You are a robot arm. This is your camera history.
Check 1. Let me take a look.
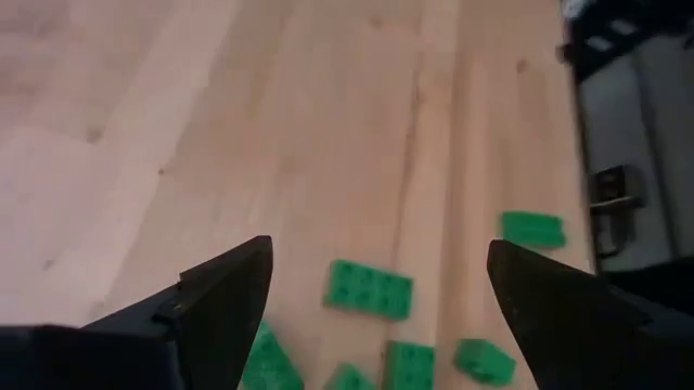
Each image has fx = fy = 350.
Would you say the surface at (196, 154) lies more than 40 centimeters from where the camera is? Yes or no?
no
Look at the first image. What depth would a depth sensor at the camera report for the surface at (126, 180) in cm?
roughly 24.4 centimeters
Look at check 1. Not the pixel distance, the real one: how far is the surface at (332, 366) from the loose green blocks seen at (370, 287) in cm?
roughly 6.1 centimeters
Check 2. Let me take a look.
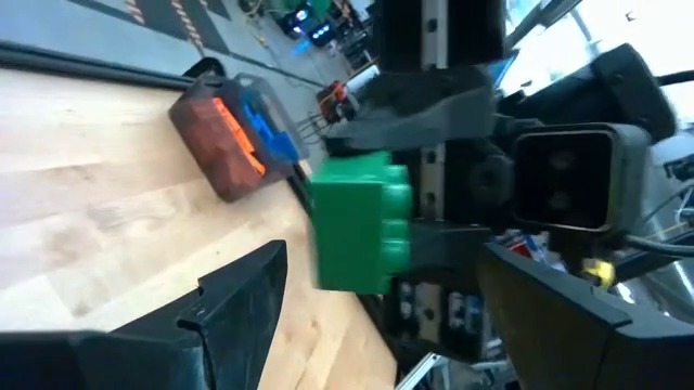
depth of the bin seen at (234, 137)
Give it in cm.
roughly 53.3 centimeters
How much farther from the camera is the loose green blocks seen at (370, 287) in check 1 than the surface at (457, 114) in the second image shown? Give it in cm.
11.3 centimeters
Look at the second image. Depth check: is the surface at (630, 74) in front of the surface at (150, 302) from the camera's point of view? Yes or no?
yes
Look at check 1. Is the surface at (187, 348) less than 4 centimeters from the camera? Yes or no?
no
